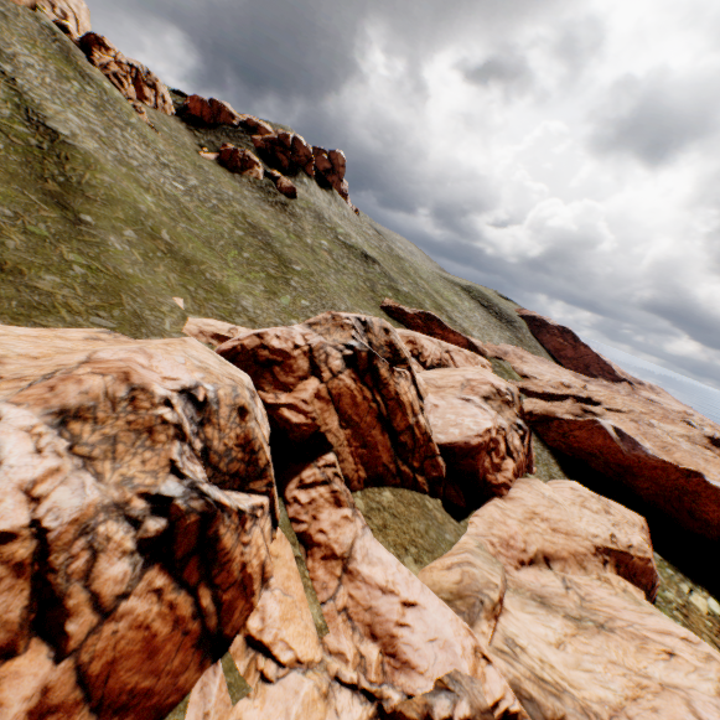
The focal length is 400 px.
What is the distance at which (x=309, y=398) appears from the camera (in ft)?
72.5

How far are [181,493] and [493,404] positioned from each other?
2866 cm

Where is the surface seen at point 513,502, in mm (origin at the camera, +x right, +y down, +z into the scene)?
(11232, 10437, 29284)

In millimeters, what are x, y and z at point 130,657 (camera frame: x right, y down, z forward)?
(-5740, 7440, 9712)

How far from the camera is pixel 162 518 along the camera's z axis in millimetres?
10683

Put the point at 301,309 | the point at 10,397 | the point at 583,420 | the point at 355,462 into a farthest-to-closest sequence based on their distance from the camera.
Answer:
the point at 583,420 > the point at 301,309 > the point at 355,462 > the point at 10,397

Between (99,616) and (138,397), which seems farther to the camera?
(138,397)

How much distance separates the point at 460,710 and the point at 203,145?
224 ft

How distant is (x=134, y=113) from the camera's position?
46.3m

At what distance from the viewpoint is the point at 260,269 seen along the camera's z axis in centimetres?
3907

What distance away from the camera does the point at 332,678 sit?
1409cm

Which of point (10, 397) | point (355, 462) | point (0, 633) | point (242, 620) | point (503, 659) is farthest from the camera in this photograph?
point (355, 462)

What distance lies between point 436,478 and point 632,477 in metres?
32.0

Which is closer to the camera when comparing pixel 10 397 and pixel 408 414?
pixel 10 397

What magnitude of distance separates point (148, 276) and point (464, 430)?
81.9 ft

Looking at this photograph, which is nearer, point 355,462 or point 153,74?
point 355,462

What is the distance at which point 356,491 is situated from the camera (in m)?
23.1

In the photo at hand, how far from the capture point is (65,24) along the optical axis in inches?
1974

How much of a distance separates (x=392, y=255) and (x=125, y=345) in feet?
206

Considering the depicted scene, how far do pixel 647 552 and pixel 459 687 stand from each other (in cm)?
2331

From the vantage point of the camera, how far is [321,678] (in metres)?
13.9

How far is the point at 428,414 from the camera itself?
3266 cm

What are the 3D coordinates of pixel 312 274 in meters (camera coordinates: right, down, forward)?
(-5.39, -9.73, 45.07)
